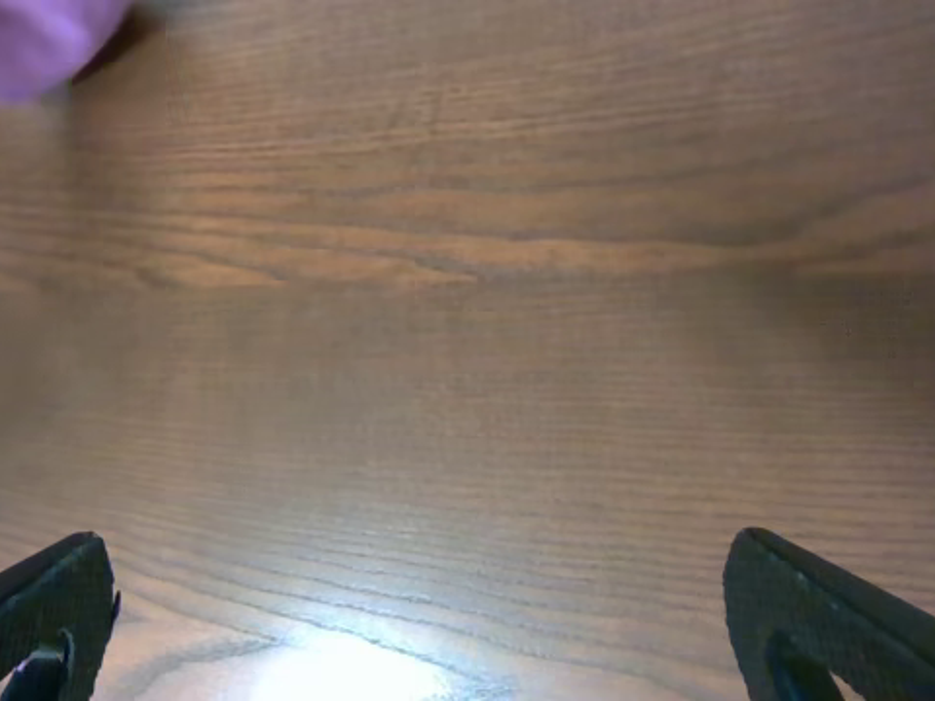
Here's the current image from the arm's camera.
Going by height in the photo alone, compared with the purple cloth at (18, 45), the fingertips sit lower.
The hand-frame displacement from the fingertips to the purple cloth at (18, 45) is 9 inches left, 3 inches up and 13 inches forward.
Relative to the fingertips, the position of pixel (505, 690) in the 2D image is lower.
